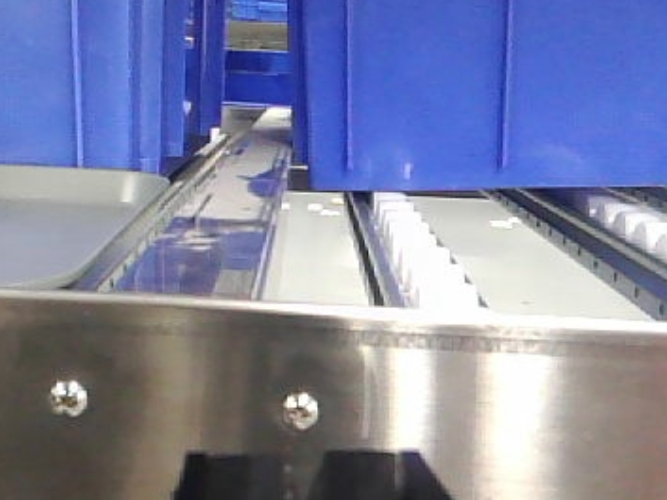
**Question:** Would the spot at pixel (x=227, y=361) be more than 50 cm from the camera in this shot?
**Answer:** no

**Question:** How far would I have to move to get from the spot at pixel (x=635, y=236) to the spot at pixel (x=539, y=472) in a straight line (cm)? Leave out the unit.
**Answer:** 37.0

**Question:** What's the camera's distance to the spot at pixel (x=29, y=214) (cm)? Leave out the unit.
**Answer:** 42.9

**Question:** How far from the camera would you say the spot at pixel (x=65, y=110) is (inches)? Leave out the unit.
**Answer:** 18.5

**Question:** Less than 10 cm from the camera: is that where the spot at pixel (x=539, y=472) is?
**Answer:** no

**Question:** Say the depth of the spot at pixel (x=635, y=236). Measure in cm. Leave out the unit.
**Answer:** 57.3

